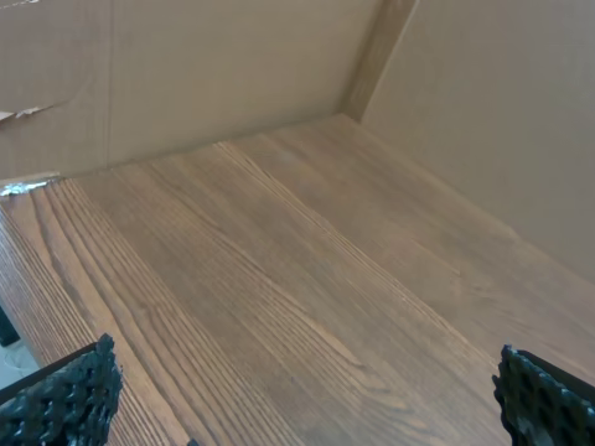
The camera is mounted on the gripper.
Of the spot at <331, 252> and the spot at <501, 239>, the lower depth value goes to the spot at <331, 252>.
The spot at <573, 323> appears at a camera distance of 64.5 cm.
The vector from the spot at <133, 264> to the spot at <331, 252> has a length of 27.9 cm.
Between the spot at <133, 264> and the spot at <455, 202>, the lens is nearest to the spot at <133, 264>.
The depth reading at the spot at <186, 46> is 59.0 cm.
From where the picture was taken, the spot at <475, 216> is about 82.0 cm away.
